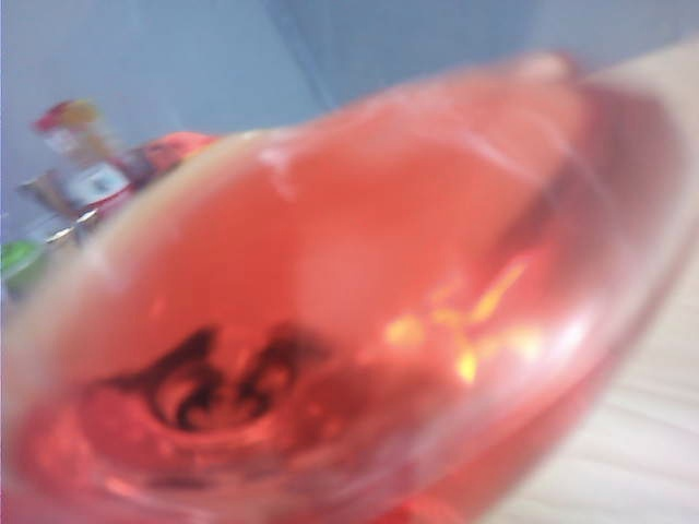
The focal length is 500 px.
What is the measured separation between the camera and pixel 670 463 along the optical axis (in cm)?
20.0

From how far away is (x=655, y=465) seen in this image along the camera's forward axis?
0.203 meters

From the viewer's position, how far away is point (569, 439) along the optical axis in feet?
0.753

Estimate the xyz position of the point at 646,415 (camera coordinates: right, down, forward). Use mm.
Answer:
(130, 69, 223)

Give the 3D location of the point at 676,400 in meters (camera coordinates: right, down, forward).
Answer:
(0.143, 0.062, 0.222)

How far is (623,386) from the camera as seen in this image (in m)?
0.240

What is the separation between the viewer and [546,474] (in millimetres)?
220

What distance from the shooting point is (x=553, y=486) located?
0.704 feet

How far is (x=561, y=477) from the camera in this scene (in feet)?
0.709

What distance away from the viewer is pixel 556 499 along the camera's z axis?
21.0 centimetres

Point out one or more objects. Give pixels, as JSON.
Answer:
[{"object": "goblet", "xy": [329, 307]}]
